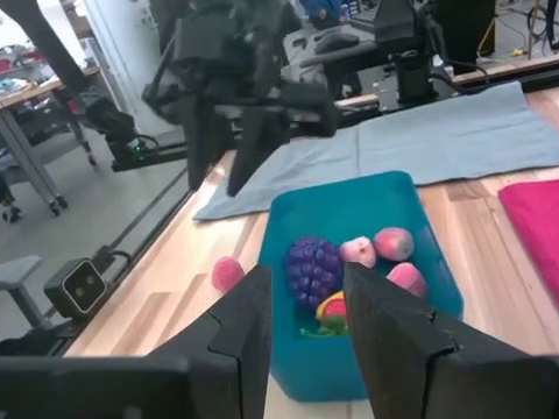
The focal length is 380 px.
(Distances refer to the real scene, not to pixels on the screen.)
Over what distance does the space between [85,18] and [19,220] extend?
1969 mm

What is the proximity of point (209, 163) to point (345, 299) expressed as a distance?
10.33 inches

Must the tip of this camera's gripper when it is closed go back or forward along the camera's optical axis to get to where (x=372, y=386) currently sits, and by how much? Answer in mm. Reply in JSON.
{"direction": "back", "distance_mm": 25}

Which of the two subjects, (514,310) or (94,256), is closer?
(514,310)

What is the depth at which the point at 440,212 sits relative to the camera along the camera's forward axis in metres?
0.384

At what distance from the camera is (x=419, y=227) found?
12.27 inches

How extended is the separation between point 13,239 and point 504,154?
135.05 inches

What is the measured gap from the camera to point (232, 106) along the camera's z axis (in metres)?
0.337

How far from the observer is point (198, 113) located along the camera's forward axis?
33.6 centimetres

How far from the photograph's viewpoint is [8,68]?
11.138 ft

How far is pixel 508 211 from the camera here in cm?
35.0

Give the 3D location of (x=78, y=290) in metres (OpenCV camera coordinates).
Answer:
(-0.202, 0.082, 0.376)

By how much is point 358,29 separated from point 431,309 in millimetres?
1097

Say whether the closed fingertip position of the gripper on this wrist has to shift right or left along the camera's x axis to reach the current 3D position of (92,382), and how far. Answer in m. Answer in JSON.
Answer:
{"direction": "left", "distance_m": 0.026}

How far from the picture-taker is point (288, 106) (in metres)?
0.323

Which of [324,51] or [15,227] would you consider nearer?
[324,51]

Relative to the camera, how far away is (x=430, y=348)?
0.199 ft

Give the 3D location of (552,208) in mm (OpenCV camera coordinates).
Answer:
(239, 0, 334)

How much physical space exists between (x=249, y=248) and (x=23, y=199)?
163.04 inches

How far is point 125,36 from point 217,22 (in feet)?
12.520

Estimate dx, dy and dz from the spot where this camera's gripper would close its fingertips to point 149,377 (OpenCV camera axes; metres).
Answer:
(-0.020, -0.004, -0.074)

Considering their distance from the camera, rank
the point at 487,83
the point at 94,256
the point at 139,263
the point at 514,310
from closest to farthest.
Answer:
the point at 514,310 < the point at 94,256 < the point at 139,263 < the point at 487,83

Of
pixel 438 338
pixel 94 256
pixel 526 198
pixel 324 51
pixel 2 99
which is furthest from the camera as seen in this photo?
pixel 2 99

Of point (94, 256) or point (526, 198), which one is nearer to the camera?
point (526, 198)

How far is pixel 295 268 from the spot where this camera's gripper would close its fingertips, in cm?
20.2

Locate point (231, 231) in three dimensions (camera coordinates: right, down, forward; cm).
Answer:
(-6.0, 2.7, 46.7)

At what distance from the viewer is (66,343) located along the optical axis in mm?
363
